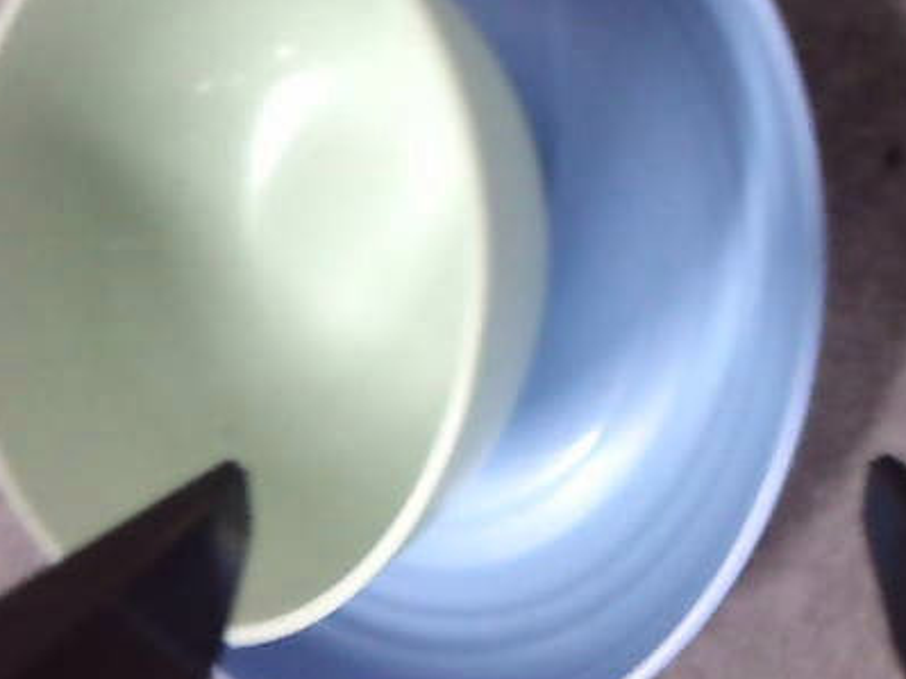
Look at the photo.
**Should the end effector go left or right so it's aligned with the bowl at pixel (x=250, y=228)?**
Left.

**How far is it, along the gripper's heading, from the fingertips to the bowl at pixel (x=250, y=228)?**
5.0 inches.

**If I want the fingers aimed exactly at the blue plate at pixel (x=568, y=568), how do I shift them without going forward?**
0.1 inches to the right, 2.5 inches down.

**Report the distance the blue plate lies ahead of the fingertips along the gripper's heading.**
2.5 inches.

